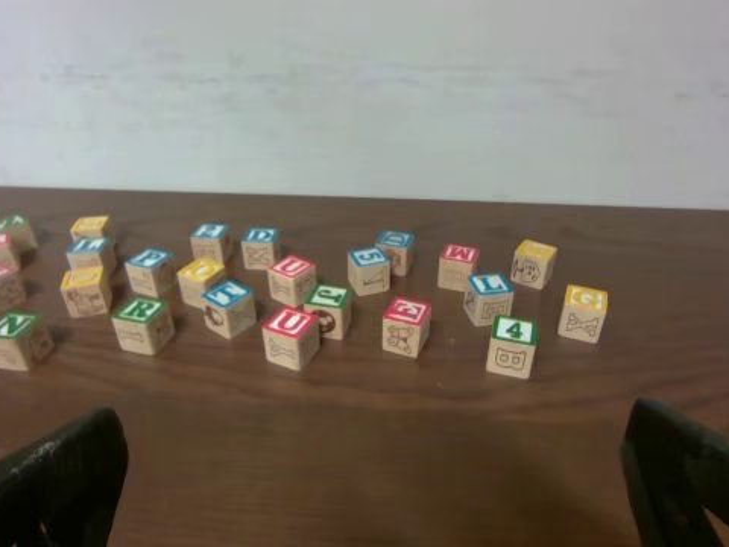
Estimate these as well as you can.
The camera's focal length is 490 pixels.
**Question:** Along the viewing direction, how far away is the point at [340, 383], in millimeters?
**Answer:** Estimated at 345 millimeters.

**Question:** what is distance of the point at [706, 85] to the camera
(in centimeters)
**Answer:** Somewhere near 52.1 centimeters.

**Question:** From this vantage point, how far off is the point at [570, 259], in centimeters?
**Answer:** Close to 48.9 centimeters.

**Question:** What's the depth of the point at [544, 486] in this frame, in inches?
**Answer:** I'd say 10.8 inches.

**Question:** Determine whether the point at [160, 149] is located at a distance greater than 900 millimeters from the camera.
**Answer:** No.

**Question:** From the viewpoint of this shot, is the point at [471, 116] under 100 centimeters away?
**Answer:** Yes.

